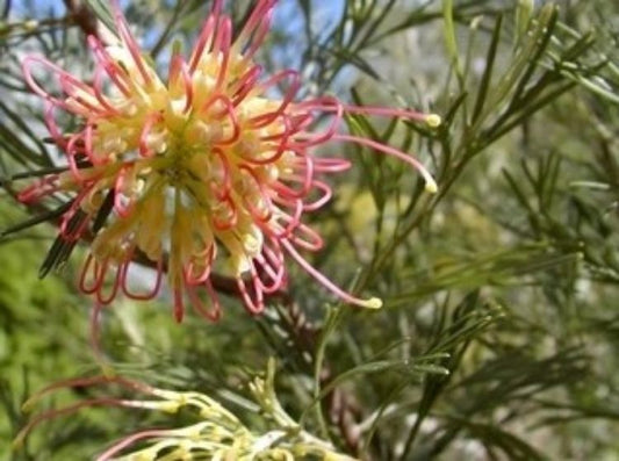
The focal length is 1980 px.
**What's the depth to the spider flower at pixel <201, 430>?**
38.1 centimeters

